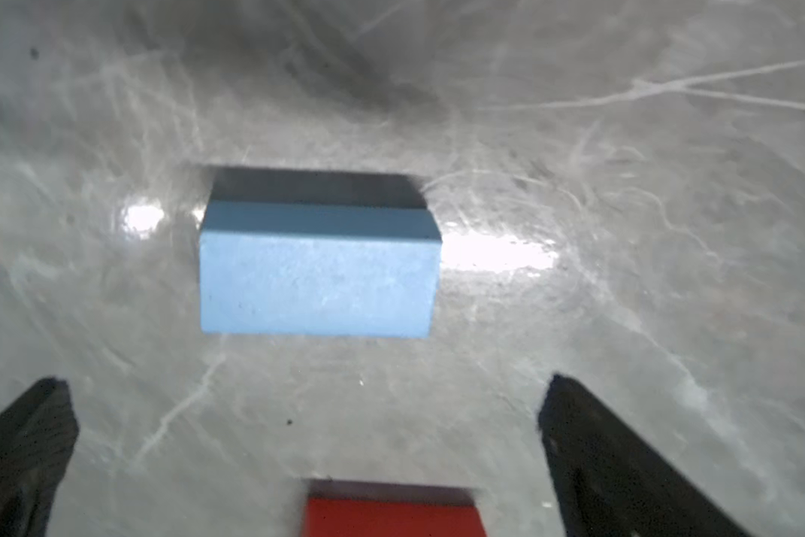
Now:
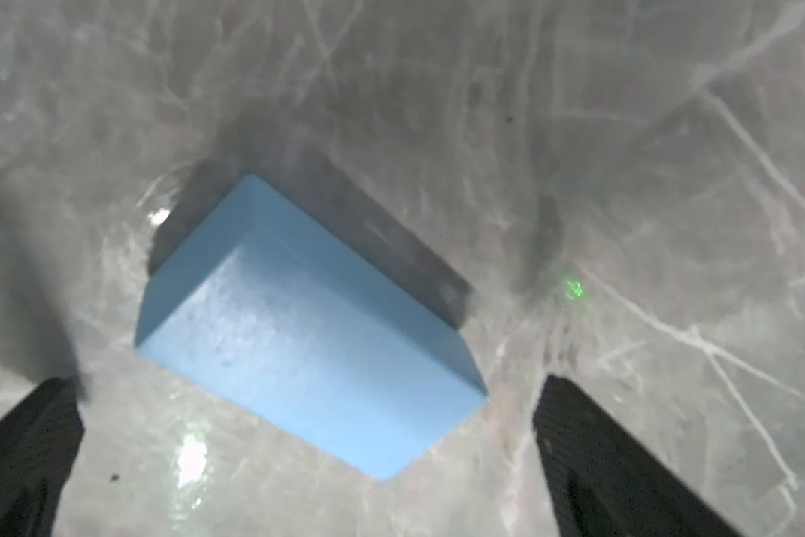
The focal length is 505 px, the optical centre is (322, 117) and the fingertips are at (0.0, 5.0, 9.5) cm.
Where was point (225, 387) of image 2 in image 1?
[284, 327]
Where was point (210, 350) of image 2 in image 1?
[238, 309]
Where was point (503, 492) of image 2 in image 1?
[597, 302]
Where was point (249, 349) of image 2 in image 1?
[256, 297]
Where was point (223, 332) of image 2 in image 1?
[234, 295]
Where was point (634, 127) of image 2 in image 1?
[418, 2]
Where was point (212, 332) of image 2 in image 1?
[228, 298]
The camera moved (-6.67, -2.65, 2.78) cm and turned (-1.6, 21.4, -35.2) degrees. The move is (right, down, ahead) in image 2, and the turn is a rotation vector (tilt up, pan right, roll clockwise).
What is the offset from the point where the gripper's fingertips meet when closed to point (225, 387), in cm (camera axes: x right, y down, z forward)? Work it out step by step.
Same point in image 1: (284, 327)
Lens distortion: small
With the camera's turn undone = (284, 327) rotated by (1.6, -21.4, 35.2) degrees = (-41, 212)
Parallax in x = -41 - 225 = -266 px
Pixels from centre = -41 - 322 = -363 px
Depth = (focal length * move right - pixels from centre * move ahead) / parallax = (505 * (-6.67) - (-363) * 2.78) / (-266) = (-3368.35 - (-1009.14)) / (-266) = -2359.21 / (-266) = 8.9 cm
Right of the camera ~ -1.7 cm
Down from the camera ~ 4.4 cm
Offset = (right, down, depth) - fingertips = (-1.7, 4.4, 8.9) - (0.0, 5.0, 9.5) = (-1.7, -0.6, -0.6) cm
Would the fingertips close on that exact spot? yes
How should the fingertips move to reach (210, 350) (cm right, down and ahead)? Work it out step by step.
Same point in image 1: (238, 309)
Lens distortion: small
With the camera's turn undone = (238, 309) rotated by (1.6, -21.4, 35.2) degrees = (-83, 167)
Parallax in x = -83 - 210 = -293 px
Pixels from centre = -83 - 322 = -405 px
Depth = (focal length * move right - pixels from centre * move ahead) / parallax = (505 * (-6.67) - (-405) * 2.78) / (-293) = (-3368.35 - (-1125.9)) / (-293) = -2242.45 / (-293) = 7.7 cm
Right of the camera ~ -1.7 cm
Down from the camera ~ 3.3 cm
Offset = (right, down, depth) - fingertips = (-1.7, 3.3, 7.7) - (0.0, 5.0, 9.5) = (-1.7, -1.7, -1.8) cm
Would the fingertips close on that exact spot? no
